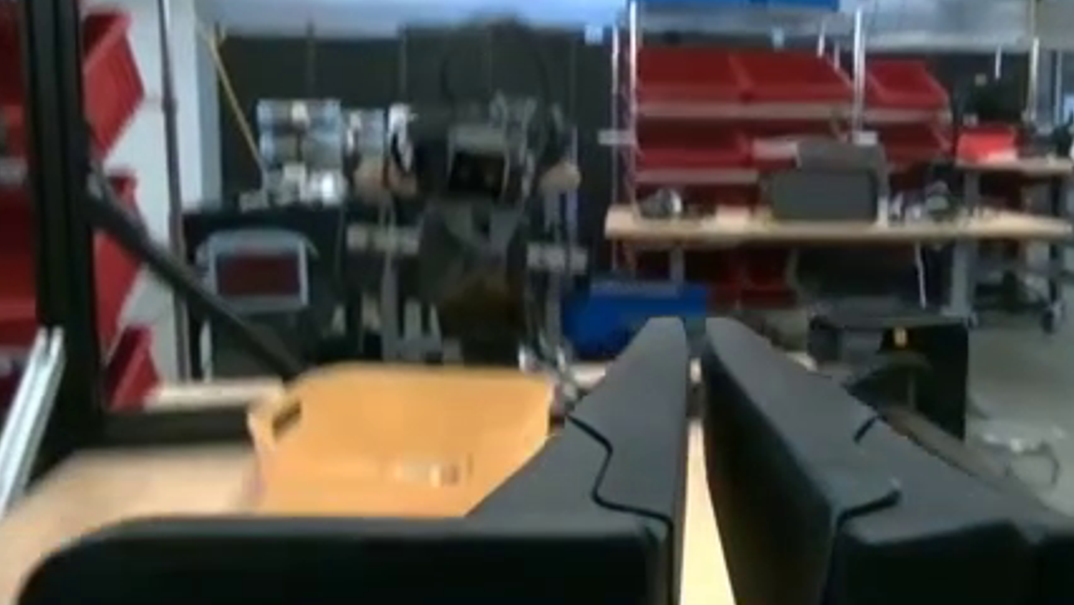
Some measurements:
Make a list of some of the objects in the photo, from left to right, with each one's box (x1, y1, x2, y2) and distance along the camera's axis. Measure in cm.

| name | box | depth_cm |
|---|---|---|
| wooden workbench | [605, 204, 1071, 247] | 329.8 |
| red plastic bin | [635, 48, 744, 103] | 359.8 |
| red plastic bin | [635, 124, 751, 171] | 360.2 |
| red plastic bin | [734, 50, 852, 103] | 366.5 |
| red plastic bin | [865, 58, 948, 111] | 373.7 |
| red plastic bin | [877, 124, 950, 169] | 374.8 |
| red plastic bin | [958, 126, 1019, 161] | 380.4 |

